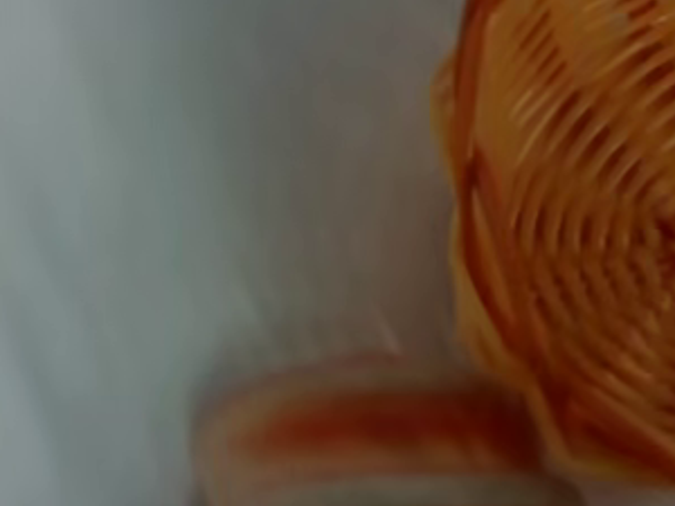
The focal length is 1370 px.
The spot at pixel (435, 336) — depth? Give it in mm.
236 millimetres

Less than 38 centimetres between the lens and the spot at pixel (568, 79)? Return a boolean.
true

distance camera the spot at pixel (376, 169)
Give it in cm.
24.3 centimetres

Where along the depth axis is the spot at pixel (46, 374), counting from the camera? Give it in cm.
20.7 centimetres

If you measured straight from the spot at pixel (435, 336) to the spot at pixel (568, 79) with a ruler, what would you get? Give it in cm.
4.8 centimetres

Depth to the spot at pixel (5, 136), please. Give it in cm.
21.8 centimetres

